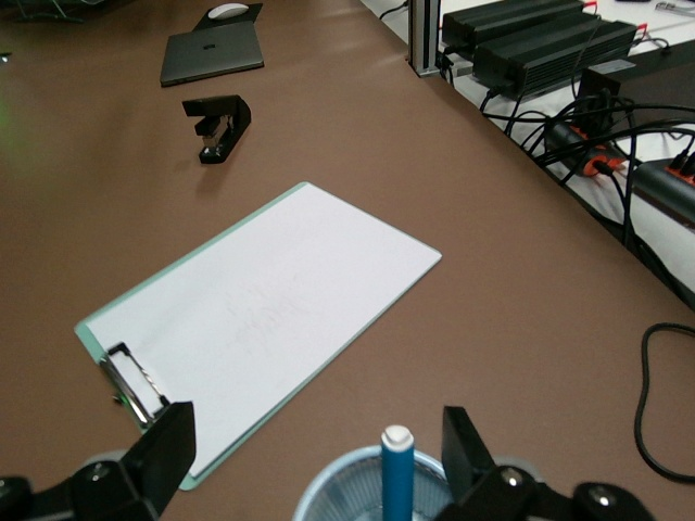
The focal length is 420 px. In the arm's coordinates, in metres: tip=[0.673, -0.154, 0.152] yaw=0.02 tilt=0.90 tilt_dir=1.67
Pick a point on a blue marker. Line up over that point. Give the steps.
Blue marker: at (396, 439)
Going straight down, the gripper lands at: (341, 469)
Error right in the image ~ 0.029 m
Error up in the image ~ 0.003 m
Image right, in the arm's axes = (cos(yaw), sin(yaw)) = (cos(0.02), sin(0.02)) = (1.000, 0.020)
Image up, in the arm's axes = (-sin(yaw), cos(yaw)) = (-0.020, 1.000)
Move = error right * image right + error up * image up = 0.029 * (1.000, 0.020) + 0.003 * (-0.020, 1.000) = (0.029, 0.004) m
Target = tip + move = (0.673, -0.154) + (0.029, 0.004) = (0.702, -0.150) m
Length of the move = sqrt(0.029**2 + 0.004**2) = 0.029 m
Lined up before moving (within 0.02 m)? 0.029 >= 0.02, so no
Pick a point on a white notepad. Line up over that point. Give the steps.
White notepad: at (232, 328)
Going straight down, the gripper lands at: (341, 469)
Error right in the image ~ -0.113 m
Error up in the image ~ 0.161 m
Image right, in the arm's axes = (cos(yaw), sin(yaw)) = (cos(0.02), sin(0.02)) = (1.000, 0.020)
Image up, in the arm's axes = (-sin(yaw), cos(yaw)) = (-0.020, 1.000)
Move = error right * image right + error up * image up = -0.113 * (1.000, 0.020) + 0.161 * (-0.020, 1.000) = (-0.116, 0.159) m
Target = tip + move = (0.673, -0.154) + (-0.116, 0.159) = (0.557, 0.005) m
Length of the move = sqrt((-0.116)**2 + 0.159**2) = 0.197 m
Lined up before moving (within 0.02 m)? 0.197 >= 0.02, so no
